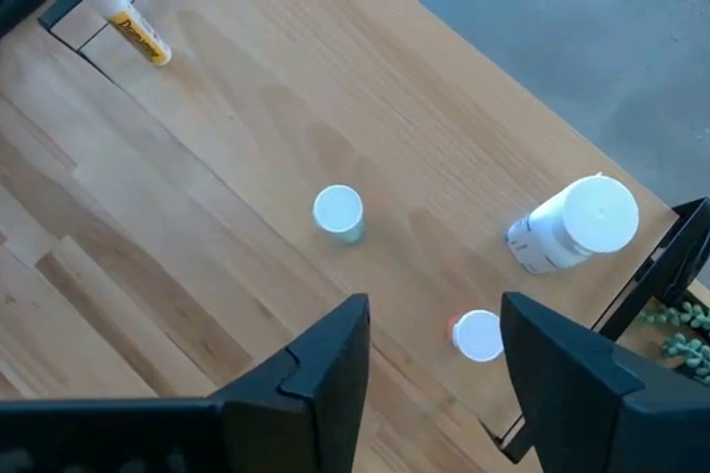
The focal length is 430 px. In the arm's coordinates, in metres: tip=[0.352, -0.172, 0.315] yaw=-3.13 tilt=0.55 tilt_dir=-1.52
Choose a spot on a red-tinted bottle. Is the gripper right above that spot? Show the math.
Red-tinted bottle: pixel (477, 335)
Where the gripper would land: (424, 316)
Offset right in the image ≈ 0.026 m
Offset up in the image ≈ -0.010 m
Image right, in the arm's axes = (cos(yaw), sin(yaw)) = (cos(-3.13), sin(-3.13)) = (-1.000, -0.012)
Image up, in the arm's axes = (-sin(yaw), cos(yaw)) = (0.012, -1.000)
Move = offset right × image right + offset up × image up = 0.026 × (-1.000, -0.012) + (-0.010) × (0.012, -1.000) = (-0.026, 0.010) m
New position = tip + move = (0.352, -0.172) + (-0.026, 0.010) = (0.326, -0.162) m
Length of the move = √((-0.026)² + 0.010²) = 0.028 m
Lined up (within 0.02 m)? 0.028 ≥ 0.02, so no
